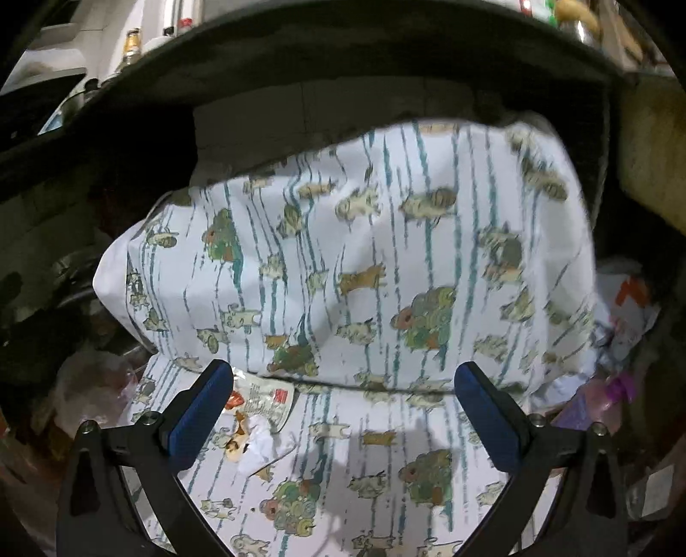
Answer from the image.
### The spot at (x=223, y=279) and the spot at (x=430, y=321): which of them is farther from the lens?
The spot at (x=223, y=279)

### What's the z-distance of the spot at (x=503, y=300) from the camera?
22.6 cm

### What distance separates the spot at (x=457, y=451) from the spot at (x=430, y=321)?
18.2 cm

